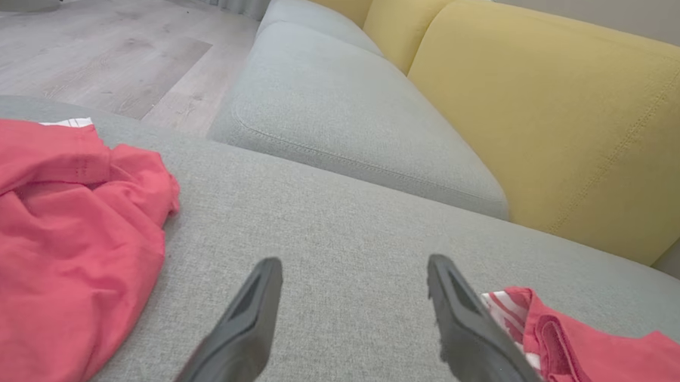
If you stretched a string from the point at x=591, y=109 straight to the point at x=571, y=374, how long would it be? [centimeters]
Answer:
Approx. 59.5 cm.
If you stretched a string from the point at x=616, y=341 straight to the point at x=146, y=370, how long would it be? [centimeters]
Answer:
Approx. 29.9 cm.
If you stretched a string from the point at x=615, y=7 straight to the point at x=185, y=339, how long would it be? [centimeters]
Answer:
Approx. 138.2 cm.
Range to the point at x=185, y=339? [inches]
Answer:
Approx. 7.4 in.
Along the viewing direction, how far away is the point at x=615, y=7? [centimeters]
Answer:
Approx. 107.1 cm.
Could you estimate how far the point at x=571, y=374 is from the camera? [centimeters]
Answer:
Approx. 20.1 cm.
